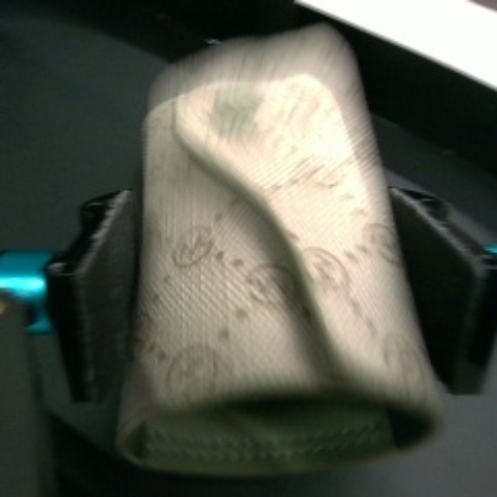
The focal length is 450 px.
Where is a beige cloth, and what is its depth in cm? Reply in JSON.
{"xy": [280, 377], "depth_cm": 7.1}
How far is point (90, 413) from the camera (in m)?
0.10
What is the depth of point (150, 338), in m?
0.08
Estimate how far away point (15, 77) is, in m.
0.17
